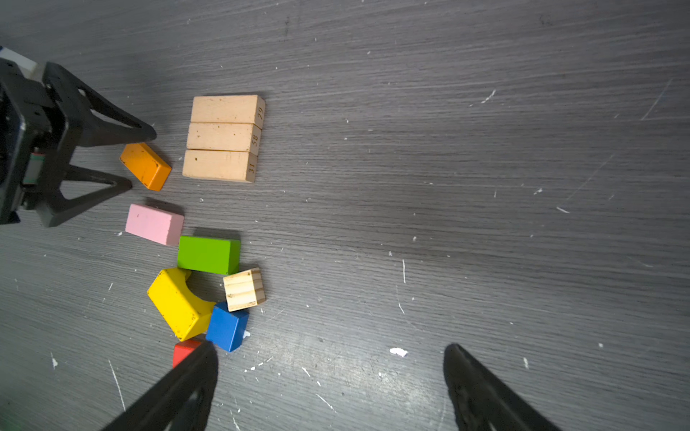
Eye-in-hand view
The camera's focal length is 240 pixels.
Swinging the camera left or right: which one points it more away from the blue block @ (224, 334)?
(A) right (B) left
A
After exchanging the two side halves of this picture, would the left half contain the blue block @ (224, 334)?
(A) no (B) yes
A
